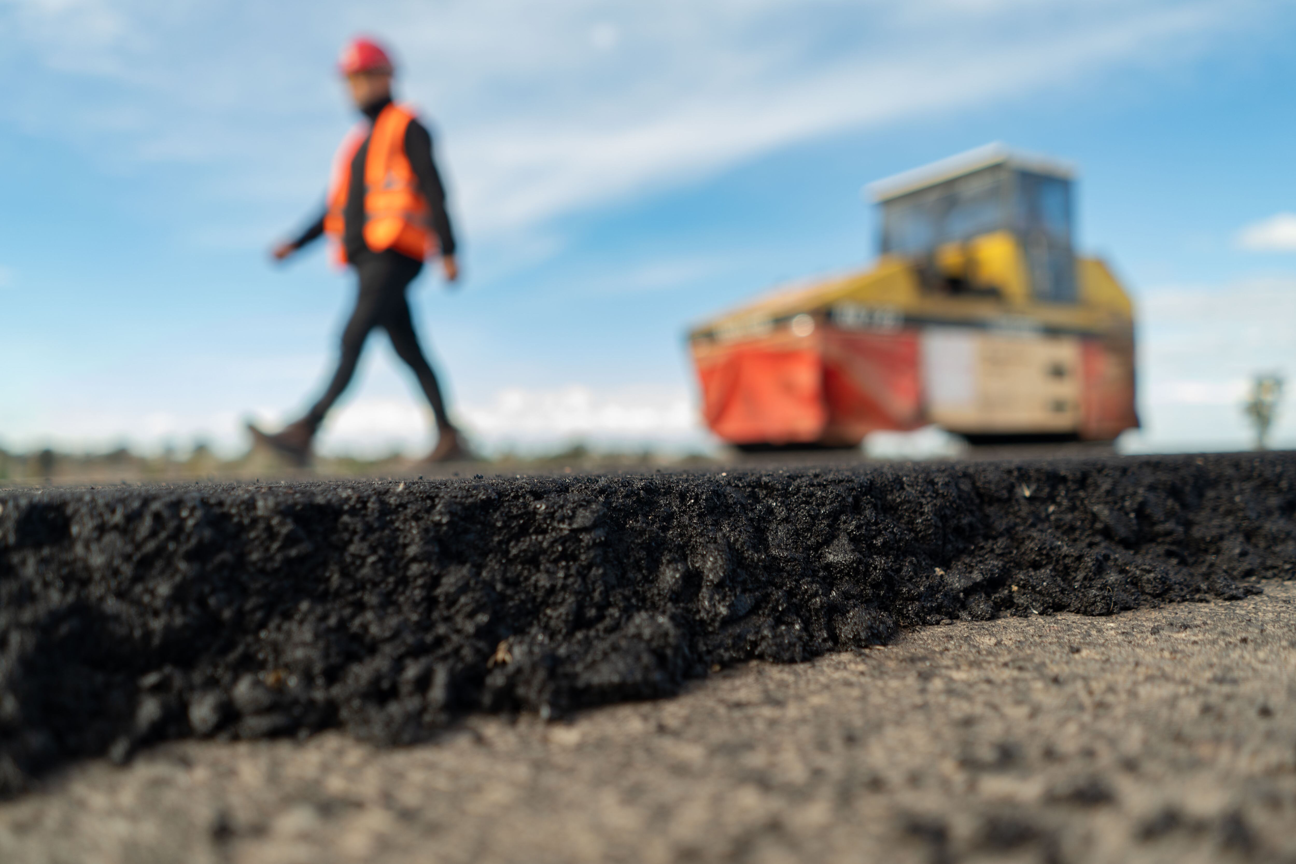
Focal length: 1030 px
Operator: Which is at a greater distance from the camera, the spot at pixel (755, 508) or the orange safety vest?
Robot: The orange safety vest.
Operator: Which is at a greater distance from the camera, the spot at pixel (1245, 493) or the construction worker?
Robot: The construction worker.
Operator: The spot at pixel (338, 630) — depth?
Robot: About 216 cm.
